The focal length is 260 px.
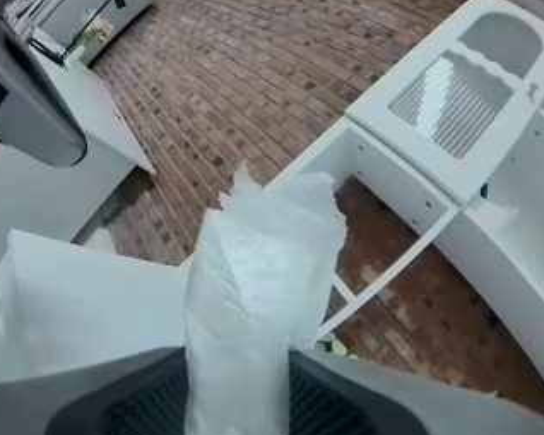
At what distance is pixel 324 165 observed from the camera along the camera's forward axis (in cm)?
57.6

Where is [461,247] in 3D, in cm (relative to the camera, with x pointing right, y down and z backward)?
(41.2, 6.3, -50.3)

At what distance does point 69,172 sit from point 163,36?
1.192 meters

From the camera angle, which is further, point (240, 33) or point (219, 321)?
point (240, 33)

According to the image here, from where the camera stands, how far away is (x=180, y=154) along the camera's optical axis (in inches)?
41.22

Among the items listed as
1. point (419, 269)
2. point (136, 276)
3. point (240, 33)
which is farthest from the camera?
point (240, 33)

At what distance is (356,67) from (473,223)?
0.770 m

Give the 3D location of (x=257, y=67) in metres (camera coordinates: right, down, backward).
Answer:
(-0.054, -0.663, -1.052)

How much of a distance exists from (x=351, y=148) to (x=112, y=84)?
1.653 m

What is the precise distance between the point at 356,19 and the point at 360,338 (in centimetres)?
124.8

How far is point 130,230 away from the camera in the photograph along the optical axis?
3.361 feet

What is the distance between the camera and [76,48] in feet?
3.396

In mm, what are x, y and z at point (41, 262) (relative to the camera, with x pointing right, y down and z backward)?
(-284, 57, -247)

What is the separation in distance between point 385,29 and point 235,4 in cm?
88.9

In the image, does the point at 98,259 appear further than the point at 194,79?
No

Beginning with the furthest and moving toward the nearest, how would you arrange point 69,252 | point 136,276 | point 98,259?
point 136,276
point 98,259
point 69,252

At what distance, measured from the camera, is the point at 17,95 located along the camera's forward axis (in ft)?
0.268

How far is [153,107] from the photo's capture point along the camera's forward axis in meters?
1.199

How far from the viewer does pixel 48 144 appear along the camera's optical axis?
0.113 meters

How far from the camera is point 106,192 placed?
925 millimetres

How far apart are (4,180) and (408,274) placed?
1.291m

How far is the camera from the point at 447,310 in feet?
2.056
